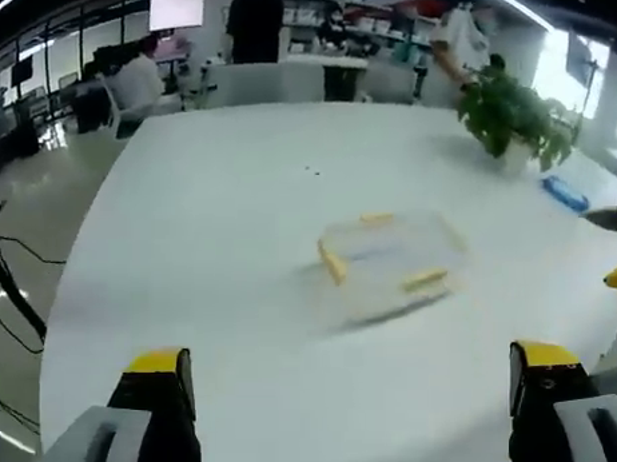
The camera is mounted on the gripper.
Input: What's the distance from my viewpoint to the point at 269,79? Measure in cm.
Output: 99.0
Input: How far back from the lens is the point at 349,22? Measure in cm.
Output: 386.8
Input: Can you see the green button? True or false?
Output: false
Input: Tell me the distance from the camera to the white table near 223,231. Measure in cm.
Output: 43.0
